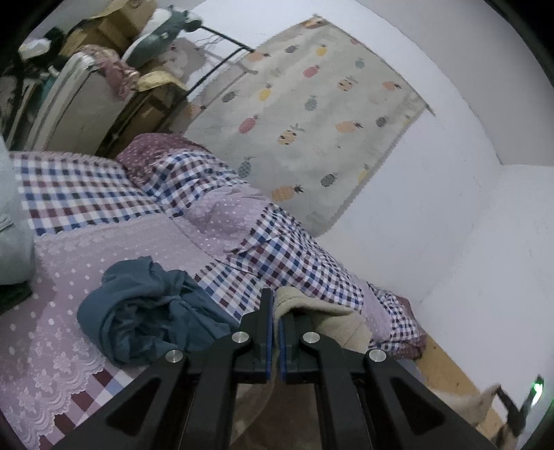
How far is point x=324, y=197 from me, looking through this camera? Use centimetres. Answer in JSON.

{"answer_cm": 125.1}

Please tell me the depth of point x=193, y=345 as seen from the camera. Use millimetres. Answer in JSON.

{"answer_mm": 313}

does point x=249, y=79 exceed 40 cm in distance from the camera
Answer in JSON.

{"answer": true}

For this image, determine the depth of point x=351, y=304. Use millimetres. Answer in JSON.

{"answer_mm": 892}

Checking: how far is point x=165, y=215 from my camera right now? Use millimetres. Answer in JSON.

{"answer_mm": 655}

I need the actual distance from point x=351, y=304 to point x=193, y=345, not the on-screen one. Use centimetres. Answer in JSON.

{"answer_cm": 76.7}

